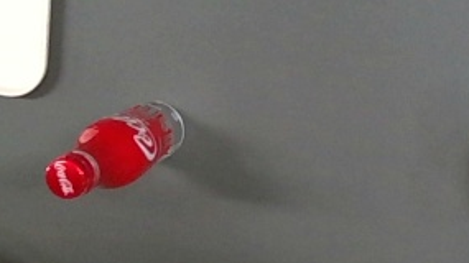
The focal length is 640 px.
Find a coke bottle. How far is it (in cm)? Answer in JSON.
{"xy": [112, 153], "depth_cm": 43.5}
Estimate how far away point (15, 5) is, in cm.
54.9
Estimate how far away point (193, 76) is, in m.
0.553
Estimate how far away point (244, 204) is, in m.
0.578
